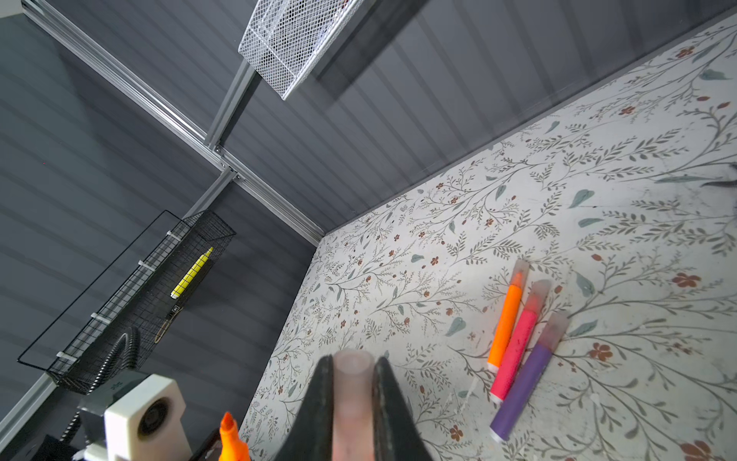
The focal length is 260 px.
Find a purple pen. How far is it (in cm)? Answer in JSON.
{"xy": [505, 420], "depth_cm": 24.7}
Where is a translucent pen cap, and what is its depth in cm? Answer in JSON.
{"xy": [551, 335], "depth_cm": 26.0}
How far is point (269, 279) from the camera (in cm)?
83.4
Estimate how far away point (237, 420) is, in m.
0.658
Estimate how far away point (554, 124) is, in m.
0.437
